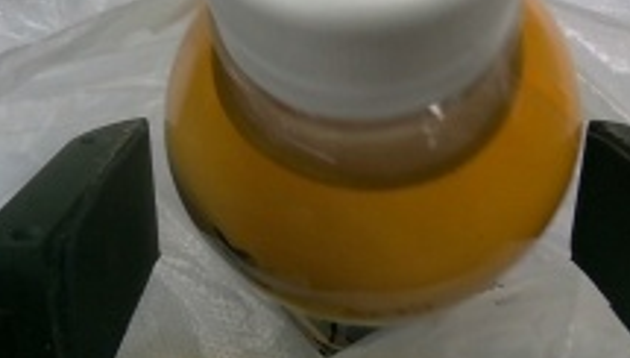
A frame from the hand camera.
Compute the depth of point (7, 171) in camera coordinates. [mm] 160 millimeters
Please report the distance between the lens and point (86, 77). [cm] 16.0 centimeters
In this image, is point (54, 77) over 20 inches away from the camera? no
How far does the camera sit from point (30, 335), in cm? 6.8 centimeters
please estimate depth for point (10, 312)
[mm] 67 millimeters
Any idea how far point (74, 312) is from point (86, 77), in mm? 104 millimeters
